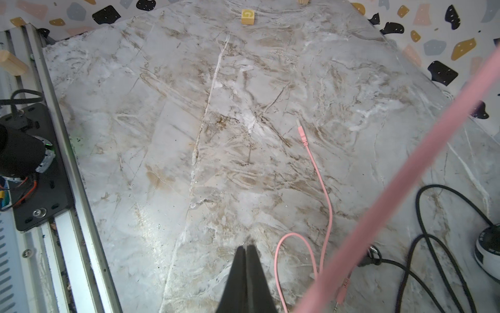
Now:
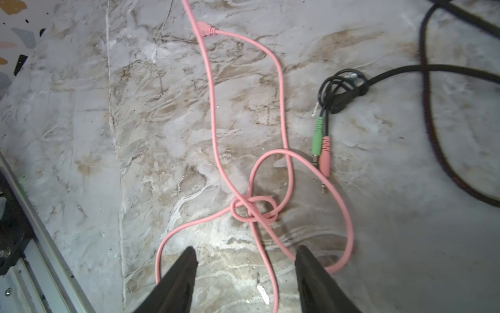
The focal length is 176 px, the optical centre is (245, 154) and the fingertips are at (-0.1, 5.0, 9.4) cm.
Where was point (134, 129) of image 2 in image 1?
[214, 176]
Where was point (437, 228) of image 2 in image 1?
out of view
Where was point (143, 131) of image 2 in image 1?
[221, 184]
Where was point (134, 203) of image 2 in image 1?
[194, 240]
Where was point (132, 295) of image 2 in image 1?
out of view
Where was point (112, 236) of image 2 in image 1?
[164, 257]
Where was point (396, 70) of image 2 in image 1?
[396, 263]
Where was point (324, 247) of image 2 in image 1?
out of view
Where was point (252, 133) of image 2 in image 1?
[303, 242]
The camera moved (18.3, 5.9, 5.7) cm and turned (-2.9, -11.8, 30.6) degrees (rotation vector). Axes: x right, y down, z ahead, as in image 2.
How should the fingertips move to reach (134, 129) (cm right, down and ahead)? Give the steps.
In image 1: (214, 176)
Lens distortion: small
Without the rotation = (214, 176) rotated by (2.9, 11.8, -30.6) degrees = (262, 170)
Disparity in x = 262 - 134 = 128 px
Pixels from centre = 262 - 245 = 17 px
Depth = (focal length × move right - pixels from centre × move ahead) / disparity = (176 × 18.3 - 17 × 5.7) / 128 = (3220.8 - 96.9) / 128 = 3123.9 / 128 = 24.4 cm
Right of the camera ≈ -15.5 cm
Down from the camera ≈ -3.3 cm
Offset = (right, down, depth) - fingertips = (-15.5, -3.3, 24.4) - (-0.1, 5.0, 9.4) = (-15.4, -8.3, 15.0) cm
Between the fingers? no
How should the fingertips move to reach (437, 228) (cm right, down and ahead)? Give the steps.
In image 1: out of view, so can't triangulate
Depth by eye ≈ 13.0 cm
Right of the camera ≈ 14.2 cm
Down from the camera ≈ 5.1 cm
Offset = (right, down, depth) - fingertips = (14.2, 5.1, 13.0) - (-0.1, 5.0, 9.4) = (14.3, 0.1, 3.6) cm
Between the fingers? no
